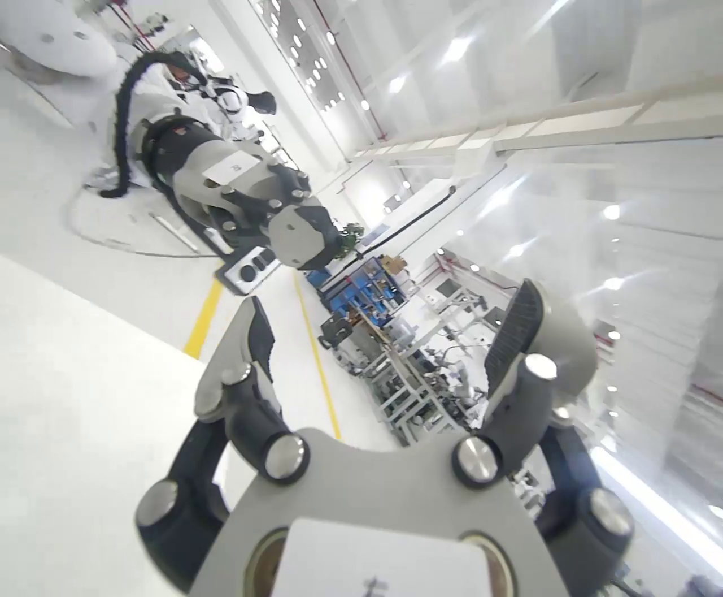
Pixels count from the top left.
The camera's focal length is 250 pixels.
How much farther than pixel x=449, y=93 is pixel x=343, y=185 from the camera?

around 2.27 m

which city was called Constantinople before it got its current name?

Istanbul

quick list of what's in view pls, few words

Two grippers, robot arm, white table, yellow floor lines, cluttered racks, ceiling lights

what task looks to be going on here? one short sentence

No clear task is underway, as the near gripper is open and holding nothing.

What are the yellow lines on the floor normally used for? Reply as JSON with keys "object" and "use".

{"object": "yellow floor lines", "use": "marking walkways or work zone boundaries"}

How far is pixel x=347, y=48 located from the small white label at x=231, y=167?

around 12.21 m

